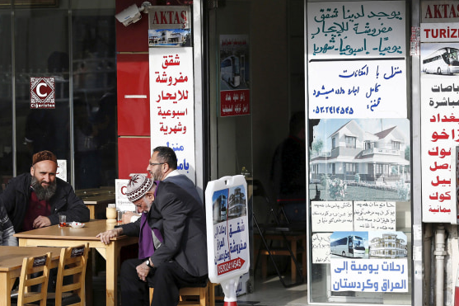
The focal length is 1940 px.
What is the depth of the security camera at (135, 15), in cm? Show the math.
Opposite edges: (119, 22), (151, 3)
Physical size ~ 35.3 cm
Apparent size = sqrt((151 - 119)**2 + (22 - 3)**2) = 37 px
Distance from the camera = focal length * physical size / apparent size = 1940 * 35.3 / 37 = 1850.9 cm
